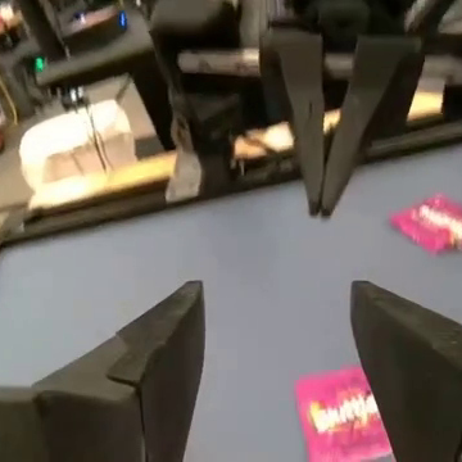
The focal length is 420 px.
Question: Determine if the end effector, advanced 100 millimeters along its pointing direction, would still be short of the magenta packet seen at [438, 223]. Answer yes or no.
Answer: Yes

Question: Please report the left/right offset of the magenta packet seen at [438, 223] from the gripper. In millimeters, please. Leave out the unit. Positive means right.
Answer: 196

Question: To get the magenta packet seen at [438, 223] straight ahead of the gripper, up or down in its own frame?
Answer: down

